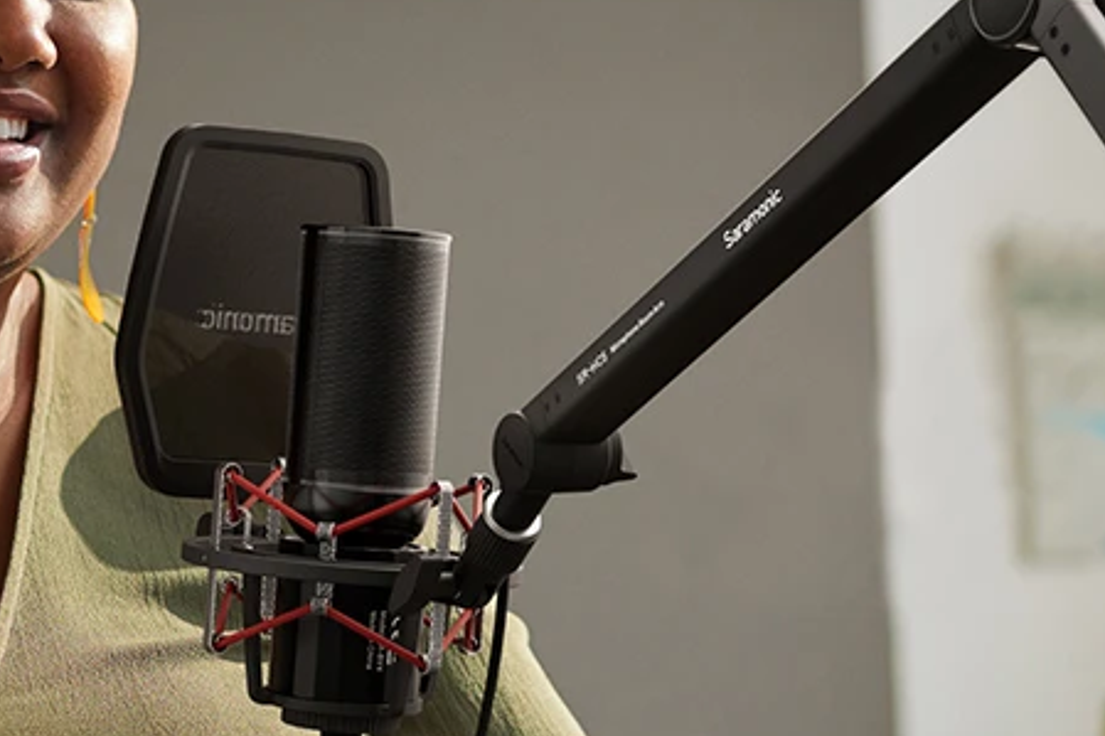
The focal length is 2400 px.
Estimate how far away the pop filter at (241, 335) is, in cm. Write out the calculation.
Edge pixels: (288, 134), (197, 498)
Real size parallel to the image plane ≈ 17.8 cm
Size in the image = √((288 - 197)² + (498 - 134)²) = 375 px
Distance = focal length × real size / size in the image = 2400 × 17.8 / 375 = 113.9 cm
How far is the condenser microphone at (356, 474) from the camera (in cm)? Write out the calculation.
Edge pixels: (375, 228), (343, 732)
Real size parallel to the image plane ≈ 19.1 cm
Size in the image = √((375 - 343)² + (732 - 228)²) = 505 px
Distance = focal length × real size / size in the image = 2400 × 19.1 / 505 = 90.8 cm
